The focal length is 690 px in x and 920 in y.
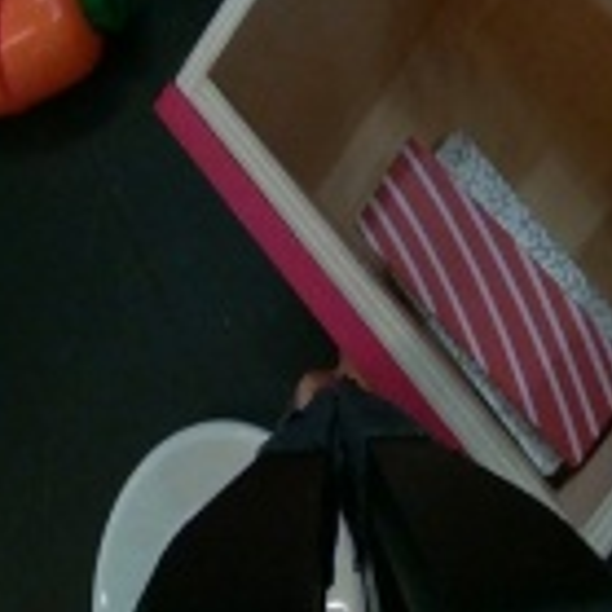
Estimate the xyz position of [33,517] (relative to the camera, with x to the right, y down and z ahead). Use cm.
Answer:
(-10.6, 6.1, 26.5)

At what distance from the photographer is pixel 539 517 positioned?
87 millimetres

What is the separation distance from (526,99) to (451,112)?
0.023m

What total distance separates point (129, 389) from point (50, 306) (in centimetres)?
4.4

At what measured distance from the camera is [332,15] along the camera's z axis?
6.95 inches

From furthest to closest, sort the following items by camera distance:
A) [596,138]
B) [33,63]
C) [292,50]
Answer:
[33,63] → [596,138] → [292,50]

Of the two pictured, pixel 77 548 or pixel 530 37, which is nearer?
pixel 530 37

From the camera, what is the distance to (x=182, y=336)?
0.839 feet

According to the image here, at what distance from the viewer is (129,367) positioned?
0.261 m

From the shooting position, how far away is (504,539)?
8.3 centimetres

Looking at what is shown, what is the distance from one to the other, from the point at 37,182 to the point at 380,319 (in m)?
0.191

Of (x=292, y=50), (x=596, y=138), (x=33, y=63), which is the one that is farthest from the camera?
(x=33, y=63)

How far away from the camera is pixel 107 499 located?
25.7 cm

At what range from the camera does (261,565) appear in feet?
0.267

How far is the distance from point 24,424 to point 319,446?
196mm

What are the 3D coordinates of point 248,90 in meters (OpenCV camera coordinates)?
(-0.014, -0.039, 0.167)

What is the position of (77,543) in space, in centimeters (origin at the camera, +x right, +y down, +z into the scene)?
(-8.6, 6.7, 25.9)

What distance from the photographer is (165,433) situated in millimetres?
254

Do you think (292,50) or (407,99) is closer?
(292,50)

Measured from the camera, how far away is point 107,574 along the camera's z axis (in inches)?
9.58

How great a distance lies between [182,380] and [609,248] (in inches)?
5.84

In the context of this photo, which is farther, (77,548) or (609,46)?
(77,548)

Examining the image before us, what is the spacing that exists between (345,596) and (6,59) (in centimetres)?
19.0
